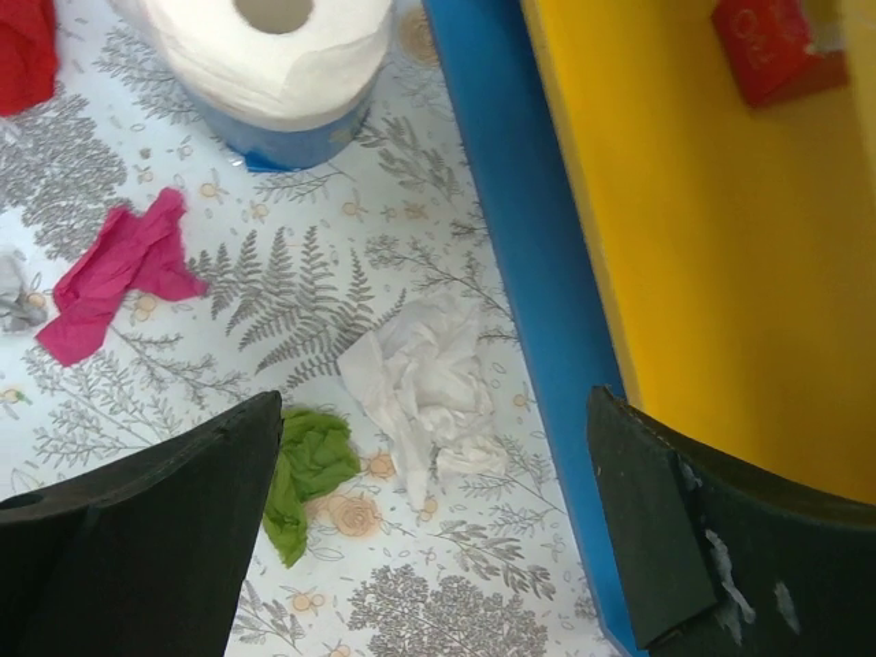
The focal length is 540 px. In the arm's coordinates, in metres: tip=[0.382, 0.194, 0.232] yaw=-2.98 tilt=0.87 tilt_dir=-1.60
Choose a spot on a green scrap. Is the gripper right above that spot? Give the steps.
Green scrap: pixel (318, 459)
Where the gripper would land: (372, 359)
Error right in the image ~ -0.034 m
Error up in the image ~ -0.064 m
Image right, in the arm's axes = (cos(yaw), sin(yaw)) = (cos(-2.98), sin(-2.98)) = (-0.987, -0.161)
Image up, in the arm's axes = (-sin(yaw), cos(yaw)) = (0.161, -0.987)
Move = error right * image right + error up * image up = -0.034 * (-0.987, -0.161) + (-0.064) * (0.161, -0.987) = (0.023, 0.069) m
Goal = tip + move = (0.382, 0.194) + (0.023, 0.069) = (0.405, 0.263) m
Length of the move = sqrt(0.023**2 + 0.069**2) = 0.073 m
Lined up (within 0.02 m)? 0.073 >= 0.02, so no
